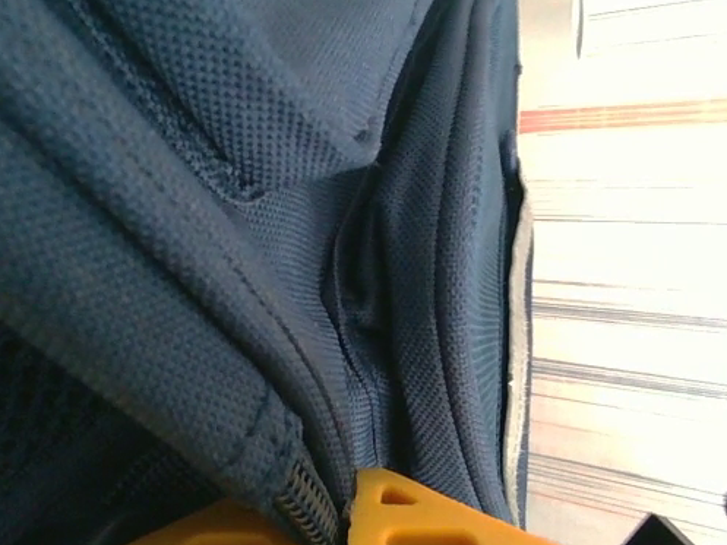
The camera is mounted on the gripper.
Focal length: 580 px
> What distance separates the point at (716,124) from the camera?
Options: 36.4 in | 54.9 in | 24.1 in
24.1 in
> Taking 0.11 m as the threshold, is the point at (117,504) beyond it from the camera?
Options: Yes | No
No
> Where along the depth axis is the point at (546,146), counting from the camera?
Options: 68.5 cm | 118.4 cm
68.5 cm
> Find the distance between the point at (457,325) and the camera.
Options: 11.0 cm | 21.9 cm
11.0 cm
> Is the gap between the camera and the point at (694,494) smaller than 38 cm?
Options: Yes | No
No
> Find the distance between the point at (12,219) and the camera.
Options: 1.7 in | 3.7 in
1.7 in
